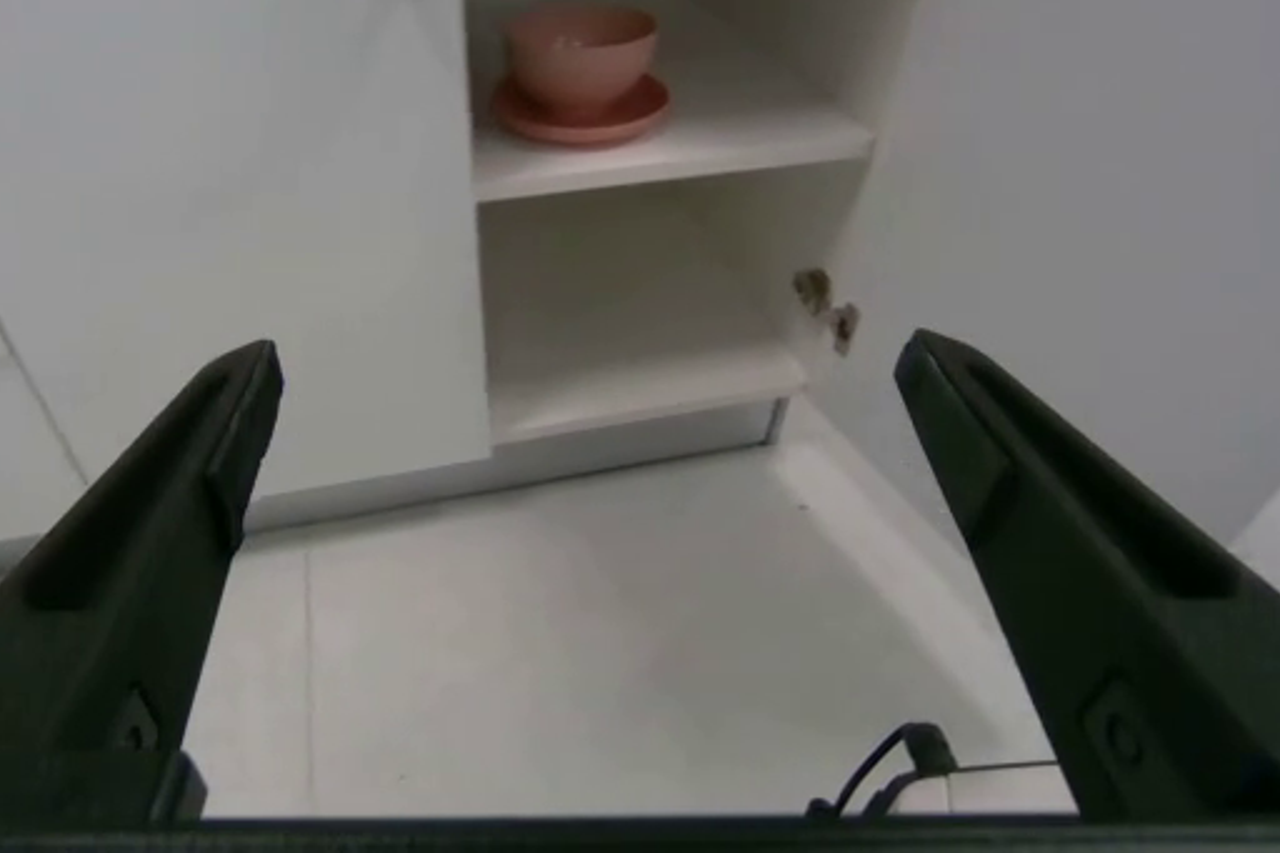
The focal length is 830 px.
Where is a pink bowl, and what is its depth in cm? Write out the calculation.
Position in the image: (586, 68)
Opposite edges: (511, 62), (648, 62)
Span in pixels = 648 − 511 = 137 px
Actual span ≈ 11.9 cm
Depth = focal length × actual span / span in pixels = 830 × 11.9 / 137 = 72.1 cm
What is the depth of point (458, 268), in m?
0.682
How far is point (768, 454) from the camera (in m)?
0.967
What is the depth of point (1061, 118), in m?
0.561
